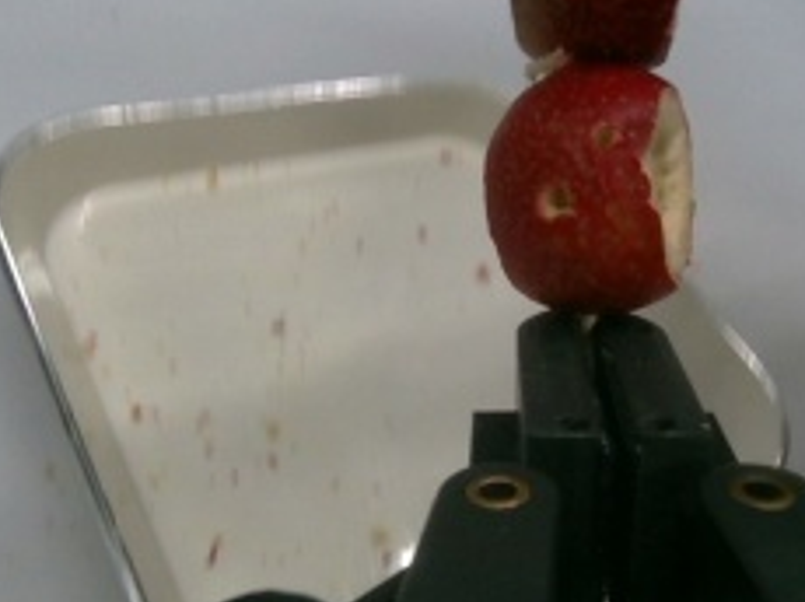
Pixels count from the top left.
Planning a pinch grasp on the fruit at (589, 187): how wide is it (inches)? Answer: 1.0
Which lies at a shorter distance from the camera: the fruit at (589, 187) or the tray? Answer: fruit
